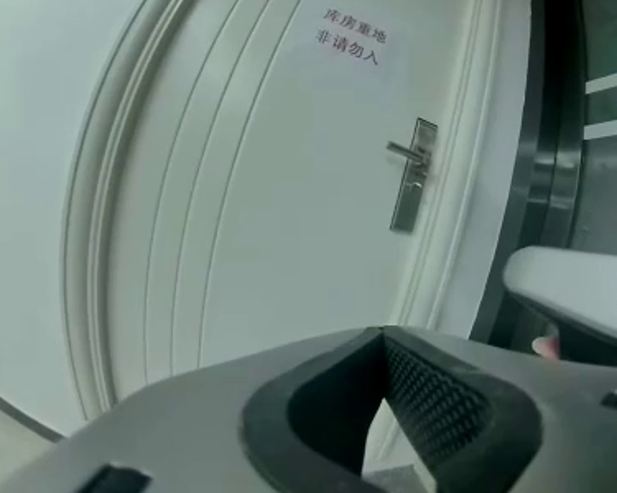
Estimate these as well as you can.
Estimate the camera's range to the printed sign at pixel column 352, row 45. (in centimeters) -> 56
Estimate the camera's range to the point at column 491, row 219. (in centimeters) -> 65
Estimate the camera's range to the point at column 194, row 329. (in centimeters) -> 72
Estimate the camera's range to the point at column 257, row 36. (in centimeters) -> 55
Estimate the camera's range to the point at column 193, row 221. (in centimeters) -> 66
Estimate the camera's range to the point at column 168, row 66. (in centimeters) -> 57
